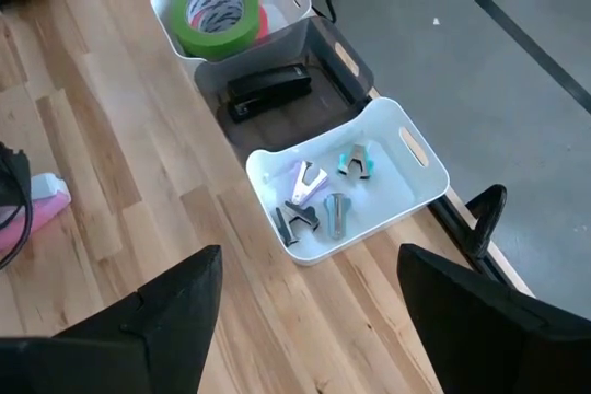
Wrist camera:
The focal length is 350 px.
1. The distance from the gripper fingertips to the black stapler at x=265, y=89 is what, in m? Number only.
0.398
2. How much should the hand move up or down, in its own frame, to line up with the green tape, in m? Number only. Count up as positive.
0.080
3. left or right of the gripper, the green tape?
left
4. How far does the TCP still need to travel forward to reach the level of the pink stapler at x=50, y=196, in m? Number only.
0.312
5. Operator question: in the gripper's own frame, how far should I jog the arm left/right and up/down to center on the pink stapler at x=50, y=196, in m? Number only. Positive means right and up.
-0.299, -0.096
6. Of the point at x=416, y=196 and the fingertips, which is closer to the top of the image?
the point at x=416, y=196
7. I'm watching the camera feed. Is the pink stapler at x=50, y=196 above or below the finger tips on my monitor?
above
